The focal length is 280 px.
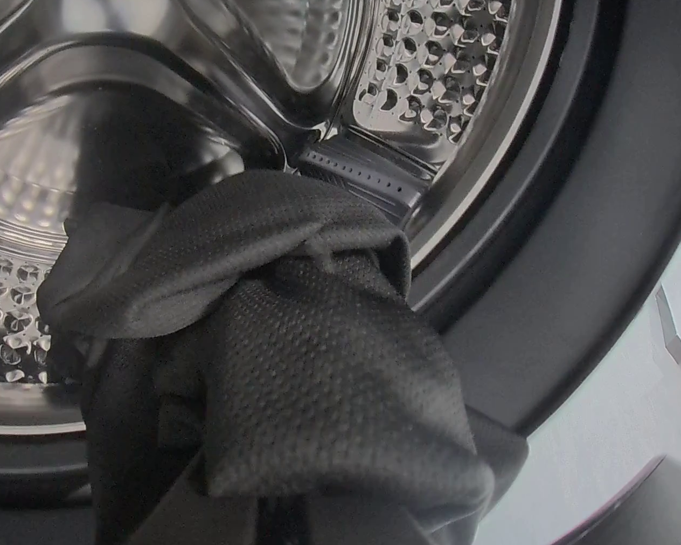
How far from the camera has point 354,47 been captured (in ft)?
0.831

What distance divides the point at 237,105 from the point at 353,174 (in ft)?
0.426

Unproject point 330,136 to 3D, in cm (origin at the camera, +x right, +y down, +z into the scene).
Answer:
(-0.7, -15.9, 30.8)

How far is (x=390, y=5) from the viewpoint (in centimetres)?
21.1

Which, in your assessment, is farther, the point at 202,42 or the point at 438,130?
the point at 438,130

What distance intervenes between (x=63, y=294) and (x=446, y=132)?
0.320m

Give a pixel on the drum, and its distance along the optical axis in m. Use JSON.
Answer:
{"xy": [77, 45], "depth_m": 0.099}

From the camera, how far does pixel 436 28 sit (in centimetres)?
19.8

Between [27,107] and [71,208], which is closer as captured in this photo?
[27,107]

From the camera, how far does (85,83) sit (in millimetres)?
124

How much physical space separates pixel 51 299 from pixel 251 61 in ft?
0.841

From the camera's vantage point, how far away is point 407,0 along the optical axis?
198 millimetres

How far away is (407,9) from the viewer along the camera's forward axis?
20.4cm

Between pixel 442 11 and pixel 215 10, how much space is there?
0.644 ft

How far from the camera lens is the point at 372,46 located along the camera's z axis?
0.246m

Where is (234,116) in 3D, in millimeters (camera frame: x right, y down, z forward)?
(-98, -152, 231)

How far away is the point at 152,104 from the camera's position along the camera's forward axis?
173 mm

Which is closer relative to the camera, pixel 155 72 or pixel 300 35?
pixel 155 72
